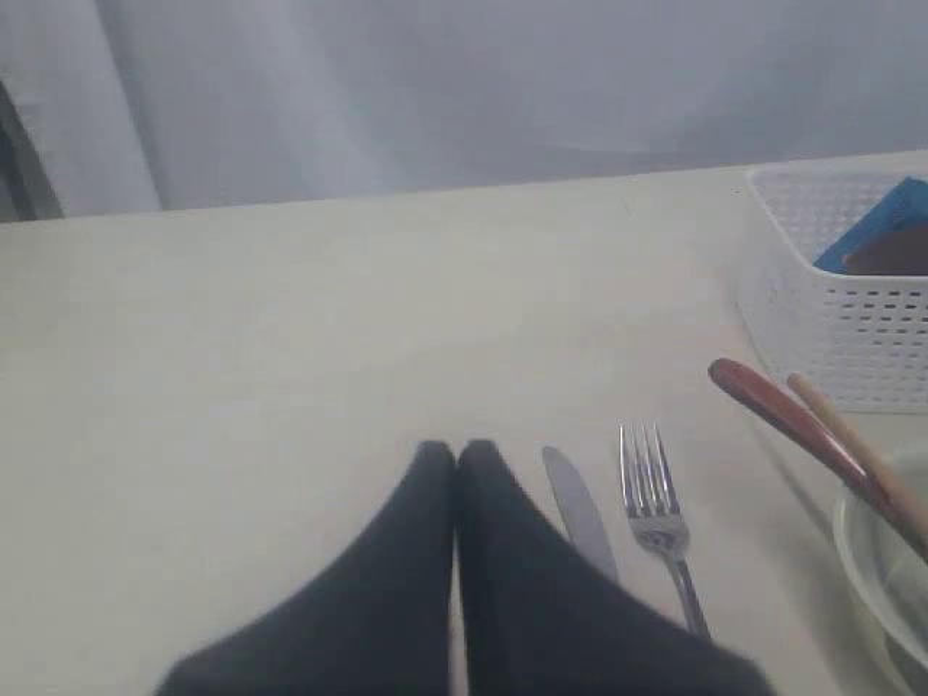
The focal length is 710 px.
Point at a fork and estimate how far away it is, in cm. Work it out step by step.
Location: (653, 500)
Edge pixels: (637, 539), (686, 525)
Size in pixels = √((686 - 637)² + (539 - 525)²) = 51 px
Physical size ≈ 2.5 cm
Distance from the camera = focal length · physical size / size in pixels = 710 · 2.5 / 51 = 34.8 cm
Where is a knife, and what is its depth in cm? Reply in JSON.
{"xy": [577, 508], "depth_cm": 35.2}
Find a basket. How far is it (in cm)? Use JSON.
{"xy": [827, 319], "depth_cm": 37.9}
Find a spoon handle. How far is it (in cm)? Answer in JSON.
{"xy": [783, 421], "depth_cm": 30.4}
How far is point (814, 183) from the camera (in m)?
0.506
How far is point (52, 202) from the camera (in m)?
0.787
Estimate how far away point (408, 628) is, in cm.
6.2
